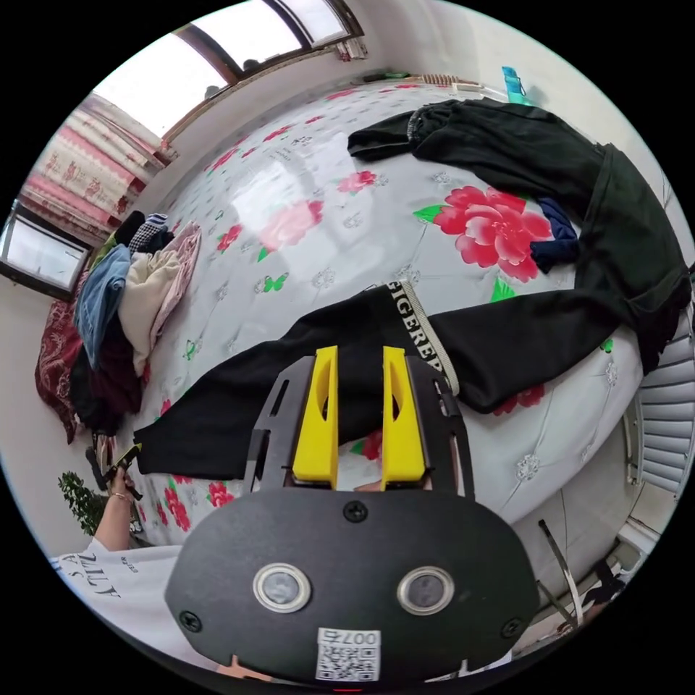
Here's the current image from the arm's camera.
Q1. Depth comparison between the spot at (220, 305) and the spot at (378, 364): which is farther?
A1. the spot at (220, 305)

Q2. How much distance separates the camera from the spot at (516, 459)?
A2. 192 mm

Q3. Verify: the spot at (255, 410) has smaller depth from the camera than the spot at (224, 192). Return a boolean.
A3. true

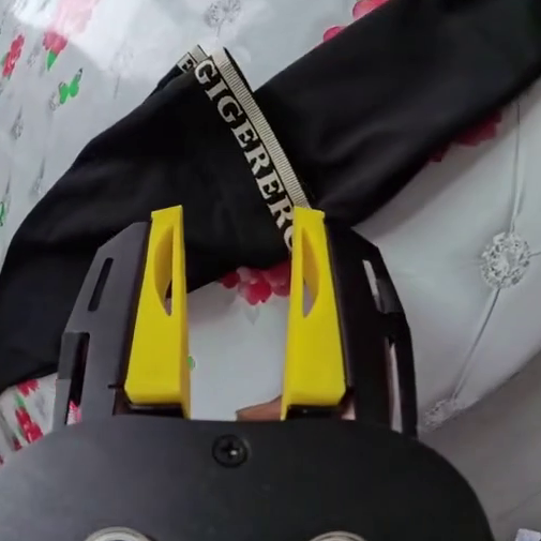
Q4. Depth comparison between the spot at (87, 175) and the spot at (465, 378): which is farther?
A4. the spot at (87, 175)

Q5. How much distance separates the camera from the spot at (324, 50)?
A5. 191 mm

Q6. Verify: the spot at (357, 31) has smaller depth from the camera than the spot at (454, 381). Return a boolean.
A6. true

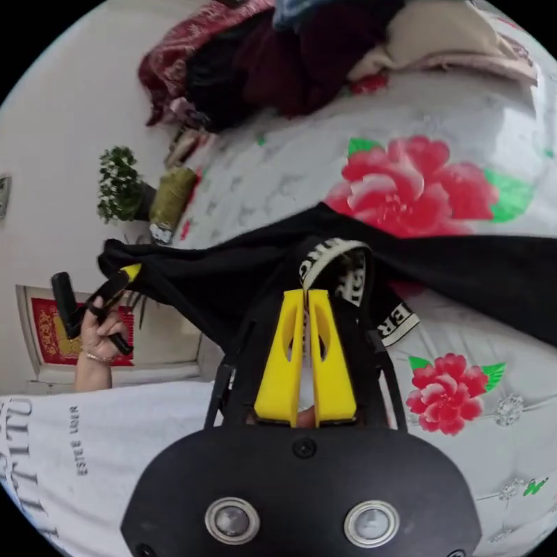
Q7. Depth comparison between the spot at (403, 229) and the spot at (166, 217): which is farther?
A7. the spot at (166, 217)

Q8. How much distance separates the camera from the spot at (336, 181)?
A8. 289 mm

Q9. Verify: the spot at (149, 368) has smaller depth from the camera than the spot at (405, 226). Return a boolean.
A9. false

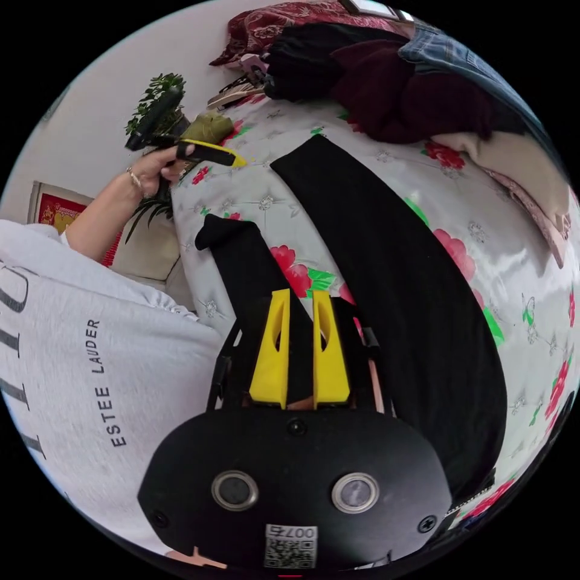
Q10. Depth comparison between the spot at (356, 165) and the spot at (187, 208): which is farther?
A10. the spot at (187, 208)

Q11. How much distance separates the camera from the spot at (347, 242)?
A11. 262 mm

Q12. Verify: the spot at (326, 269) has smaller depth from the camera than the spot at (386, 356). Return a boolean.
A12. false

